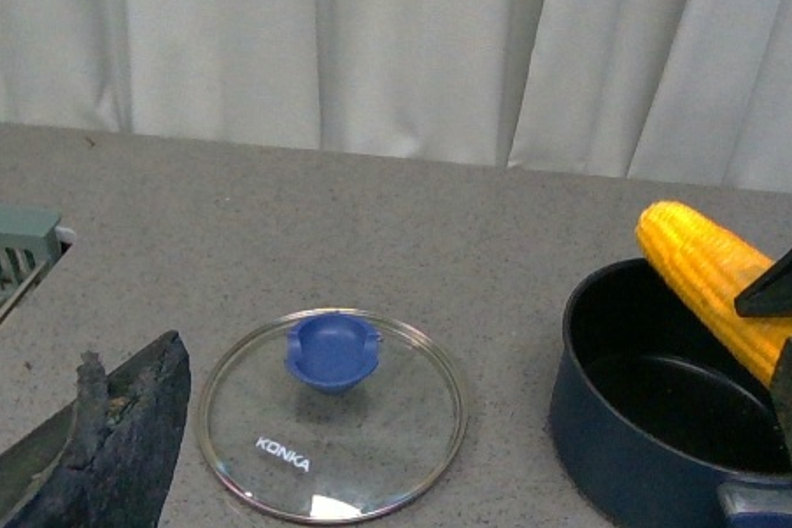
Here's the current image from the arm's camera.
<question>The lid — how wide is it in reality? Give it in meters. Leave out the unit.</question>
<answer>0.168</answer>
<question>Given the corn and the lid, return the one farther from the camera.</question>
<answer>lid</answer>
